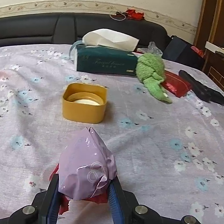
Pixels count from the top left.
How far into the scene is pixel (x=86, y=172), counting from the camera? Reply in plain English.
Depth: 95 mm.

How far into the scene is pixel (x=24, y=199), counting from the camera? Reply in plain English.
Depth: 123 mm.

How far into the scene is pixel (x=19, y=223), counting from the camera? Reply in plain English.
Depth: 54 mm.

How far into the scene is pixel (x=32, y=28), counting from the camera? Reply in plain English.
Depth: 1194 mm.

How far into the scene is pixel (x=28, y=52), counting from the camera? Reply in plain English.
Depth: 452 mm.

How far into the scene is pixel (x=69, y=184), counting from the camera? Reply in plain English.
Depth: 92 mm.

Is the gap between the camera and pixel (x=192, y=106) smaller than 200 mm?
Nope.

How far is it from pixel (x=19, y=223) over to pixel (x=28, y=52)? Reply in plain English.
Best guess: 517 mm.

